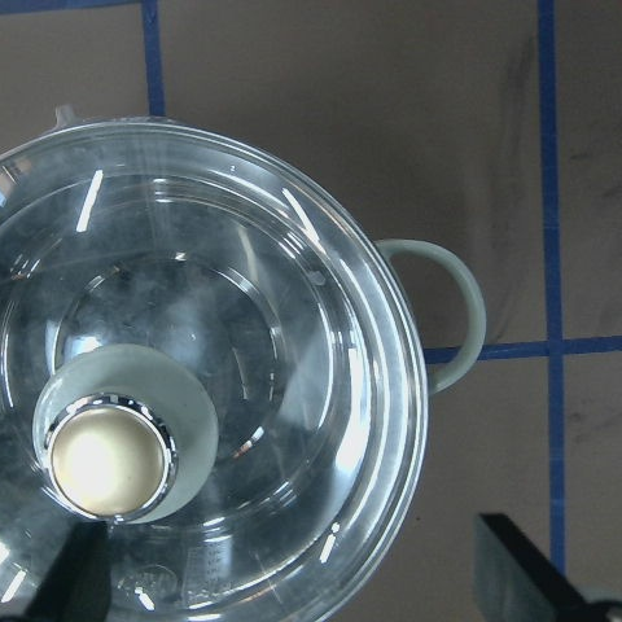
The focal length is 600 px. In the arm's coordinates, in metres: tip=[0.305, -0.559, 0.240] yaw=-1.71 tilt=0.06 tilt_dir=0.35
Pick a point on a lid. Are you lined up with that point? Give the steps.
Lid: at (158, 246)
Spot straight below the gripper: (272, 398)
Error right in the image ≈ -0.062 m
Error up in the image ≈ 0.087 m
Image right, in the arm's axes = (cos(yaw), sin(yaw)) = (cos(-1.71), sin(-1.71)) = (-0.139, -0.990)
Image up, in the arm's axes = (-sin(yaw), cos(yaw)) = (0.990, -0.139)
Move = error right * image right + error up * image up = -0.062 * (-0.139, -0.990) + 0.087 * (0.990, -0.139) = (0.095, 0.049) m
New position = tip + move = (0.305, -0.559) + (0.095, 0.049) = (0.400, -0.510) m
Distance to move = sqrt(0.095^2 + 0.049^2) = 0.107 m
Lined up (within 0.02 m)? 0.107 >= 0.02, so no
